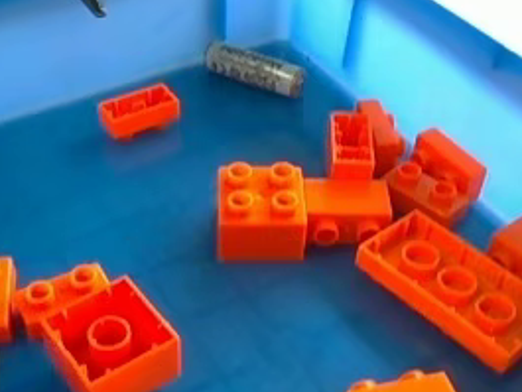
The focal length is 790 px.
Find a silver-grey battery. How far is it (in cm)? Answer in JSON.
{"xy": [264, 73], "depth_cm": 32.9}
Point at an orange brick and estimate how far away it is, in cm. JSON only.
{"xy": [261, 227], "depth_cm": 26.1}
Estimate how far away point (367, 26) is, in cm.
31.1
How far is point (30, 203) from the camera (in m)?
0.29
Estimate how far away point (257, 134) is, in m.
0.32
